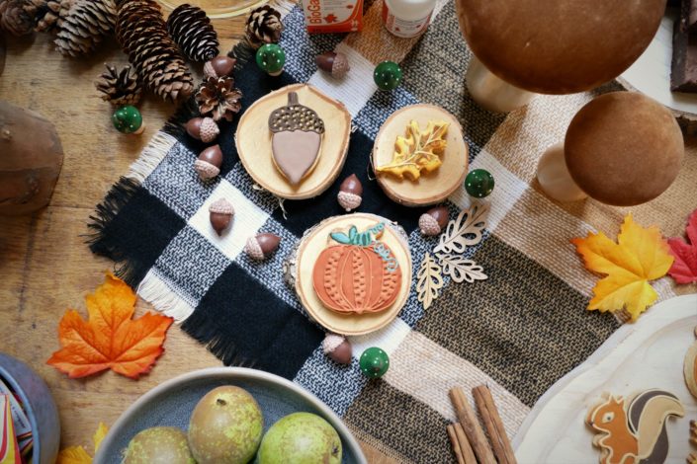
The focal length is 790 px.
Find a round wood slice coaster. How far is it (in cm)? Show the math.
Location: (311, 257)
Endpoints: (348, 214), (349, 334)
Span in the image = sqrt((349 - 348)^2 + (334 - 214)^2) = 120 px
Actual span: about 9.0 cm
Distance = focal length * actual span / span in the image = 790 * 9.0 / 120 = 59.2 cm
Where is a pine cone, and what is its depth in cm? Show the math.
Location: (119, 86)
Endpoints: (100, 77), (139, 96)
Span in the image = sqrt((139 - 100)^2 + (96 - 77)^2) = 43 px
Actual span: about 3.4 cm
Distance = focal length * actual span / span in the image = 790 * 3.4 / 43 = 62.5 cm
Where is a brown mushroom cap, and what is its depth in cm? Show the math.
Location: (624, 148)
Endpoints: (564, 147), (684, 149)
Span in the image = sqrt((684 - 564)^2 + (149 - 147)^2) = 120 px
Actual span: about 8.1 cm
Distance = focal length * actual span / span in the image = 790 * 8.1 / 120 = 53.3 cm
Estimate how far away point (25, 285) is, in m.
0.61
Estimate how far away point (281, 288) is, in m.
0.61
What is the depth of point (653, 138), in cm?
52.5
